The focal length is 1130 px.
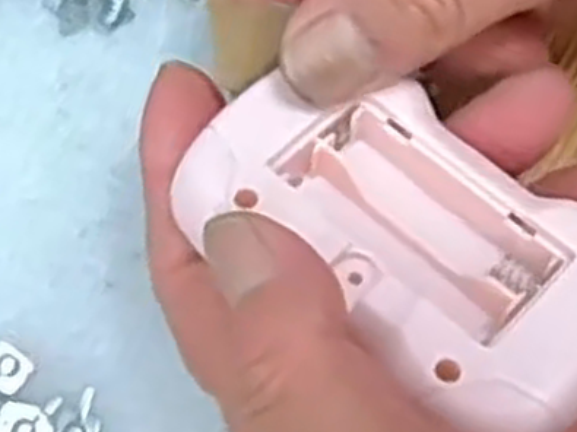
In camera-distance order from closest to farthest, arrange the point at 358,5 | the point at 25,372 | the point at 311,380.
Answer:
the point at 311,380 → the point at 358,5 → the point at 25,372

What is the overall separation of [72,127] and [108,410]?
70 millimetres

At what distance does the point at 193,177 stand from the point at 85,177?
0.241 feet

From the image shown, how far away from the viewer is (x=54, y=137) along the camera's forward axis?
0.28 meters

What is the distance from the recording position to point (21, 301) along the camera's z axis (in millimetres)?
268

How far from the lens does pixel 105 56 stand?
0.932ft

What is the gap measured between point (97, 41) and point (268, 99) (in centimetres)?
8.5

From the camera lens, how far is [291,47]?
0.21 m

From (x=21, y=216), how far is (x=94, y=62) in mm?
43

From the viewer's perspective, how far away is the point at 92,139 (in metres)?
0.28

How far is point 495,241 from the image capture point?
0.22 meters

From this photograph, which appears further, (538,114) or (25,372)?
(25,372)

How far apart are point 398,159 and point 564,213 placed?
3.7cm

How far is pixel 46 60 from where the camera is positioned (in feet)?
0.94

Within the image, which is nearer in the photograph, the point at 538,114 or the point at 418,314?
the point at 418,314

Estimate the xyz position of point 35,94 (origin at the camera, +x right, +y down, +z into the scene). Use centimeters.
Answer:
(-6.3, -3.0, 28.4)

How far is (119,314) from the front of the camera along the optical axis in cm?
26.8

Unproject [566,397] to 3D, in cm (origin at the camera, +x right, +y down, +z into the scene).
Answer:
(4.7, 3.1, 19.0)

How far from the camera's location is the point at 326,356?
18.1 centimetres

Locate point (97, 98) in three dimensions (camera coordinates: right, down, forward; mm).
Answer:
(-47, -29, 282)

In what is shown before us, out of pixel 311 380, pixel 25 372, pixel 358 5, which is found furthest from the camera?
pixel 25 372

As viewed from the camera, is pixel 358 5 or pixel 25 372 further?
pixel 25 372
